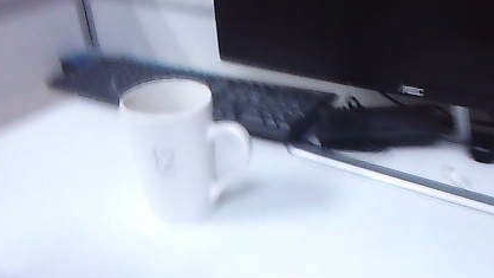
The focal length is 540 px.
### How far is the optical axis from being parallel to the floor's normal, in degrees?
63 degrees

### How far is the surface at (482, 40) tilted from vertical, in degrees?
1 degree

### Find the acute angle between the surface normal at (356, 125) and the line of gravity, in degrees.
9 degrees

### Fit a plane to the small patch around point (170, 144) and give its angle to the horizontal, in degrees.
86 degrees

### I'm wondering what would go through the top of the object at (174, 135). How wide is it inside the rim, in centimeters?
7.8 cm

